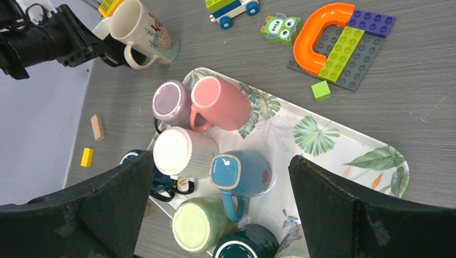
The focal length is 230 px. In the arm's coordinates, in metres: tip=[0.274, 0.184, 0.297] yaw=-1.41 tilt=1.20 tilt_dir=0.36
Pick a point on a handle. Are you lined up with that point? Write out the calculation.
Handle: pixel (235, 217)
Where the gripper would land if lowered vertically: (297, 182)
Gap right in the picture ≈ -0.091 m
Gap up in the picture ≈ -0.053 m
Picture right, in the arm's axes = (cos(yaw), sin(yaw)) = (cos(-1.41), sin(-1.41)) = (0.160, -0.987)
Picture up, in the arm's axes = (-sin(yaw), cos(yaw)) = (0.987, 0.160)
Move = gap right × picture right + gap up × picture up = -0.091 × (0.160, -0.987) + (-0.053) × (0.987, 0.160) = (-0.067, 0.081) m
Goal = tip + move = (0.274, 0.184) + (-0.067, 0.081) = (0.207, 0.265) m
Length of the move = √((-0.067)² + 0.081²) = 0.105 m
Lined up (within 0.02 m)? 0.105 ≥ 0.02, so no
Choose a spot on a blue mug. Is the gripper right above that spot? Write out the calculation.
Blue mug: pixel (163, 184)
Where the gripper would land if lowered vertically: (297, 182)
Gap right in the picture ≈ -0.263 m
Gap up in the picture ≈ 0.004 m
Picture right, in the arm's axes = (cos(yaw), sin(yaw)) = (cos(-1.41), sin(-1.41)) = (0.160, -0.987)
Picture up, in the arm's axes = (-sin(yaw), cos(yaw)) = (0.987, 0.160)
Move = gap right × picture right + gap up × picture up = -0.263 × (0.160, -0.987) + 0.004 × (0.987, 0.160) = (-0.038, 0.260) m
Goal = tip + move = (0.274, 0.184) + (-0.038, 0.260) = (0.236, 0.444) m
Length of the move = √((-0.038)² + 0.260²) = 0.263 m
Lined up (within 0.02 m)? 0.263 ≥ 0.02, so no
